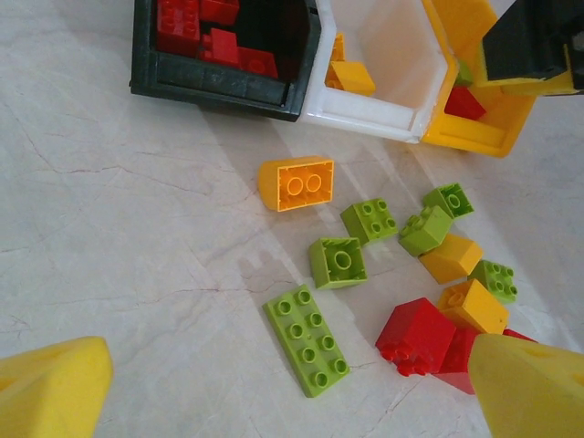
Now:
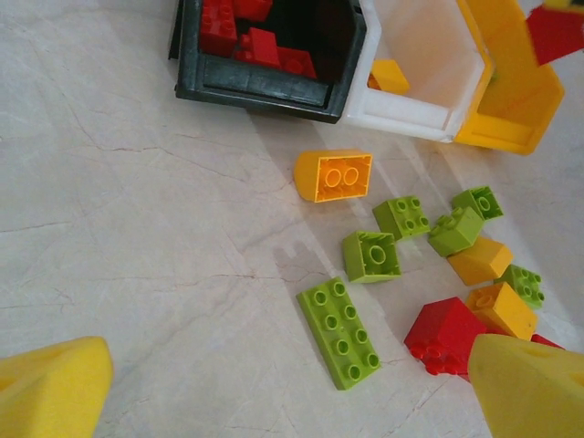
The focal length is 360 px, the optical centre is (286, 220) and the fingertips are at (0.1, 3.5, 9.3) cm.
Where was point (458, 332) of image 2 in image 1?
[426, 333]
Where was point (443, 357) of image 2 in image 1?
[413, 358]
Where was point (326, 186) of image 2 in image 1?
[289, 195]
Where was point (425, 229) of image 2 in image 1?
[393, 231]
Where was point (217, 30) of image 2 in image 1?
[180, 31]
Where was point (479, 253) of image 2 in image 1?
[449, 251]
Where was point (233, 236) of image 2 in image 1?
[196, 251]
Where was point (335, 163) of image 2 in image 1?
[296, 171]
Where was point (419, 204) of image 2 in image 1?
[385, 206]
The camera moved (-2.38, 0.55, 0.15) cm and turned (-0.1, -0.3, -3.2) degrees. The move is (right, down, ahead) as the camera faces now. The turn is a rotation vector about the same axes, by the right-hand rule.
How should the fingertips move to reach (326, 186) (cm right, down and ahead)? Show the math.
In image 1: (289, 195)
Lens distortion: small
Corrected for the turn = (289, 195) rotated by (0.1, 0.3, 3.2) degrees = (292, 195)
Parallax in x = 292 − 326 = -34 px
Pixels from centre = 292 − 286 = 6 px
Depth = (focal length × move right − pixels from centre × move ahead) / parallax = (360 × (-2.38) − 6 × 0.15) / (-34) = (-856.8 − 0.9) / (-34) = -857.7 / (-34) = 25.2 cm
Right of the camera = (x − centre x) × depth / focal length = (326 − 286) × 25.2 / 360 = 2.8 cm
Down from the camera = (y − centre y) × depth / focal length = (186 − 220) × 25.2 / 360 = -2.4 cm
Offset = (right, down, depth) − fingertips = (2.8, -2.4, 25.2) − (0.1, 3.5, 9.3) = (2.7, -5.9, 15.9) cm
Between the fingers? no
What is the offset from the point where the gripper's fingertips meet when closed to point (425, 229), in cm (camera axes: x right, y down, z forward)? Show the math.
In image 1: (393, 231)
Lens distortion: small
Corrected for the turn = (393, 231) rotated by (0.1, 0.3, 3.2) degrees = (394, 236)
Parallax in x = 394 − 425 = -31 px
Pixels from centre = 394 − 286 = 108 px
Depth = (focal length × move right − pixels from centre × move ahead) / parallax = (360 × (-2.38) − 108 × 0.15) / (-31) = (-856.8 − 16.2) / (-31) = -873 / (-31) = 28.2 cm
Right of the camera = (x − centre x) × depth / focal length = (425 − 286) × 28.2 / 360 = 10.9 cm
Down from the camera = (y − centre y) × depth / focal length = (229 − 220) × 28.2 / 360 = 0.7 cm
Offset = (right, down, depth) − fingertips = (10.9, 0.7, 28.2) − (0.1, 3.5, 9.3) = (10.8, -2.8, 18.9) cm
Between the fingers? no
